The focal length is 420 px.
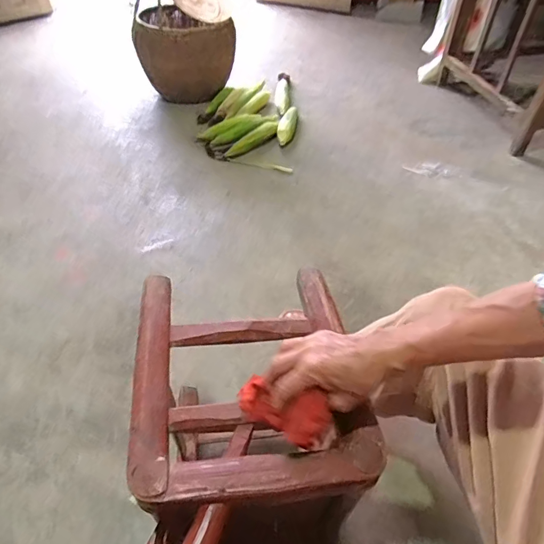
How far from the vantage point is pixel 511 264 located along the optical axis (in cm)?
119.8

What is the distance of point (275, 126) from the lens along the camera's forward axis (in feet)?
5.393

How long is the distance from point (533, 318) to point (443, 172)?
46.49 inches

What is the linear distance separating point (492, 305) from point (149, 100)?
1.879m

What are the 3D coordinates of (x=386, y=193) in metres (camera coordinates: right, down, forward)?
(0.374, -0.258, 1.418)

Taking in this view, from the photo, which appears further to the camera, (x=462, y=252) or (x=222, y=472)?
(x=462, y=252)

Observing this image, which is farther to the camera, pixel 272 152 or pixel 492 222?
pixel 272 152

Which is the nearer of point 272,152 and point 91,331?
point 91,331

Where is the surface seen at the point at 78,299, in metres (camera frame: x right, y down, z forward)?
(-0.502, 0.072, 1.082)

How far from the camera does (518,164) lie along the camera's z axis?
1.510 m

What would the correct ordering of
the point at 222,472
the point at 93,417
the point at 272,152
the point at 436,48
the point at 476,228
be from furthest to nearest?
1. the point at 436,48
2. the point at 272,152
3. the point at 476,228
4. the point at 93,417
5. the point at 222,472

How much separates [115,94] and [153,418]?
6.524 feet

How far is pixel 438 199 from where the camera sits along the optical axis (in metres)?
1.375

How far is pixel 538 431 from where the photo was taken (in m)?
0.443

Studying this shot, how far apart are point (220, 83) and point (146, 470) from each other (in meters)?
1.843

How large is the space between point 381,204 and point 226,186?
558mm

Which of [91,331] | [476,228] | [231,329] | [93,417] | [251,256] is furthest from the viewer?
[476,228]

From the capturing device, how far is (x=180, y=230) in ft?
4.246

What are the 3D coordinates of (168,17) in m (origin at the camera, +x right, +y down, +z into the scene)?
(-0.471, -1.150, 1.918)

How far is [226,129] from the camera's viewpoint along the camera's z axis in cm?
159.0

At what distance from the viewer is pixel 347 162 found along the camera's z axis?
1.623 metres

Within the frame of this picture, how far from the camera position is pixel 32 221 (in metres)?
1.411

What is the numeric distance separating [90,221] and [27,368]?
577mm
